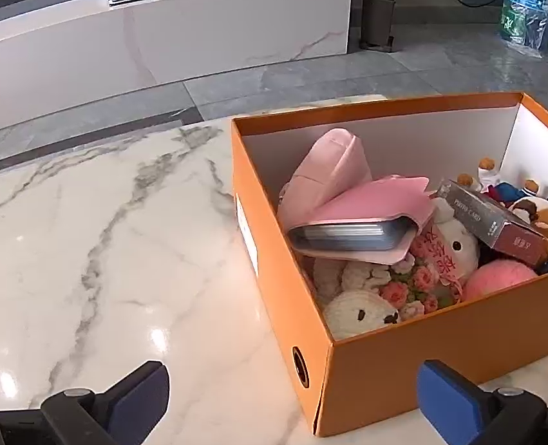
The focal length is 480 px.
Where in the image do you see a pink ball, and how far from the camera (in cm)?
(498, 274), 32.0 cm

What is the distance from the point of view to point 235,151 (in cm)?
36.8

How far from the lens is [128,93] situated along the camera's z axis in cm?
153.9

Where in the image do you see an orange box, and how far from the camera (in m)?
(485, 332), 0.259 m

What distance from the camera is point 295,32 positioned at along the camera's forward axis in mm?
1616

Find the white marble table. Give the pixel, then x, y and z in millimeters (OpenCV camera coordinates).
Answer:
[2,261], at (-269, 35, 421)

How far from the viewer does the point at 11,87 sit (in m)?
1.347

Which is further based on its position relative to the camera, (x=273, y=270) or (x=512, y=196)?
(x=512, y=196)

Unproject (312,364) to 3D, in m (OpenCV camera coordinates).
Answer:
(0.021, 0.079, 0.258)

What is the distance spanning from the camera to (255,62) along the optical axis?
5.387ft

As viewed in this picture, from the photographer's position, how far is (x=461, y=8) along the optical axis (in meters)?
2.085

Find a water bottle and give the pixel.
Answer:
(532, 5)

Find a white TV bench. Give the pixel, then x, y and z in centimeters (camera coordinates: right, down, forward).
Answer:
(100, 37), at (-54.9, -58.9, 137.2)

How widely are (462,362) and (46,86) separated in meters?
1.512

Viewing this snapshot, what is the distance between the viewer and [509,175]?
477mm

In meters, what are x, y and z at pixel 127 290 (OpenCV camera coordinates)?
(-0.125, 0.057, 0.395)

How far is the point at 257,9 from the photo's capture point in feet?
4.955

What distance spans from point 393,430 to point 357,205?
156 mm

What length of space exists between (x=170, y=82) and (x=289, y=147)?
1300 mm

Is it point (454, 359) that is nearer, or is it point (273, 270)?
point (454, 359)

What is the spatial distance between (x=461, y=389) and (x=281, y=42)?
166.5 centimetres

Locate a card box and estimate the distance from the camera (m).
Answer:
[506, 224], 0.315 m

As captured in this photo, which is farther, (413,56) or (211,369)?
(413,56)
